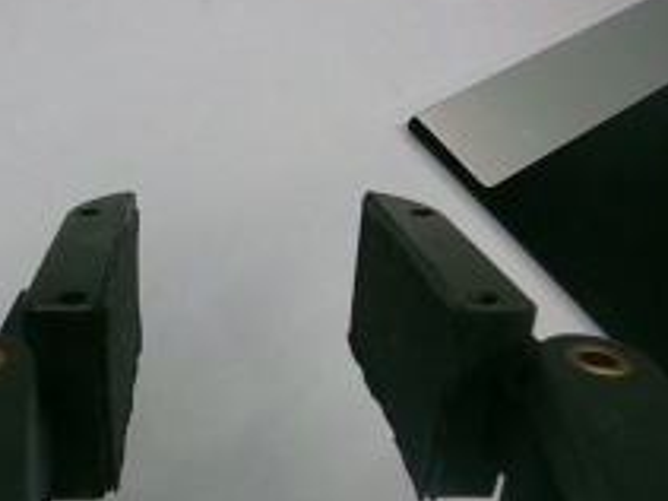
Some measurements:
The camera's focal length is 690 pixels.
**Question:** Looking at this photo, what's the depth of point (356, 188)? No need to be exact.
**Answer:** 18 cm

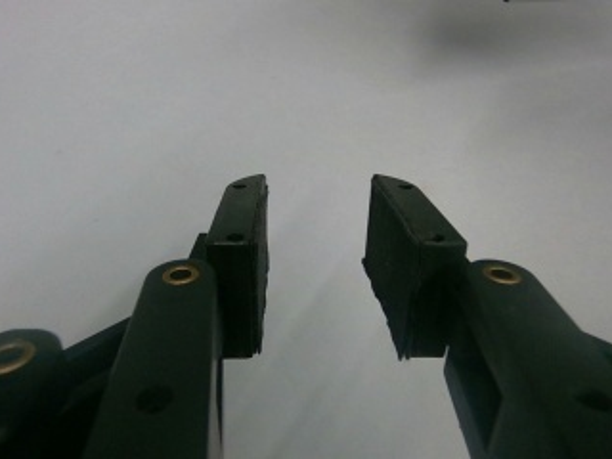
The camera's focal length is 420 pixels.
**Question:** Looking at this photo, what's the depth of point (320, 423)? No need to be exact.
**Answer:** 13 cm

